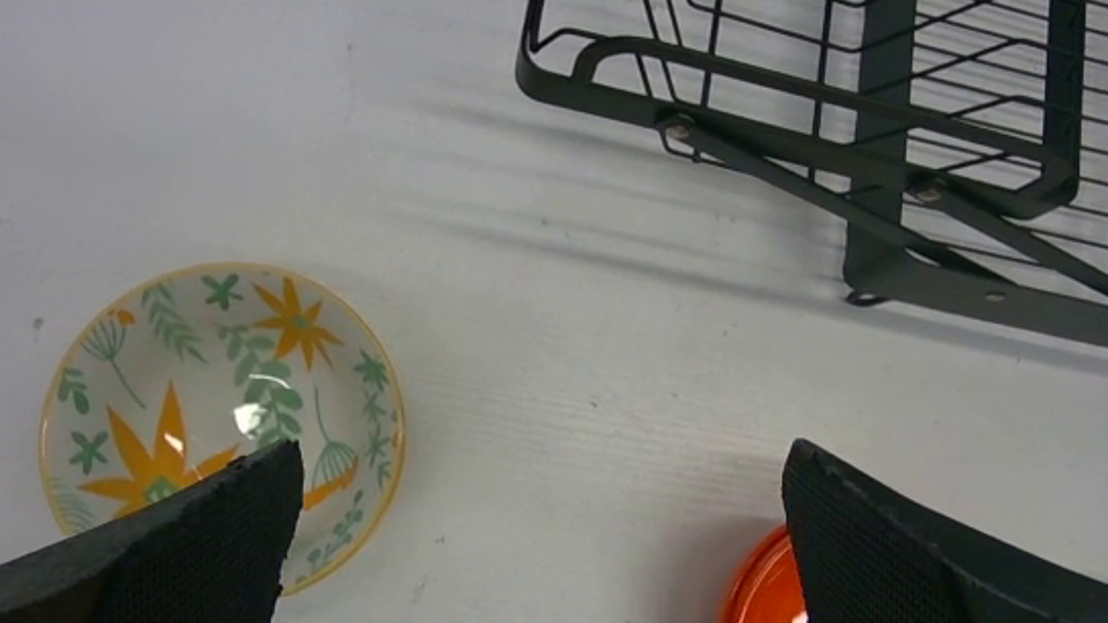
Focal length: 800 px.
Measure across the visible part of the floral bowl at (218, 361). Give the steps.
Actual size ≈ 12.1 cm
Edges: (58, 370), (402, 462)
Size in the image = √((402 - 58)² + (462 - 370)²) = 356 px
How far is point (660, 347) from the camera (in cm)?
37.9
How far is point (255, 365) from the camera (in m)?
0.322
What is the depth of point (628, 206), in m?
0.387
